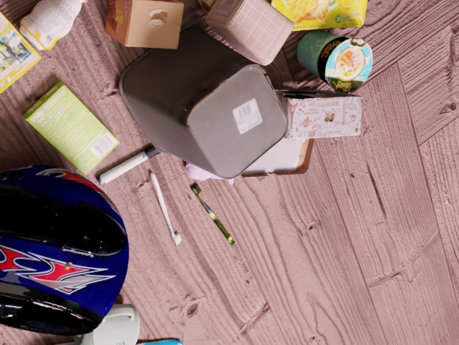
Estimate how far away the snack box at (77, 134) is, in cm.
113.9
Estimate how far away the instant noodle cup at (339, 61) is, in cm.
130.0
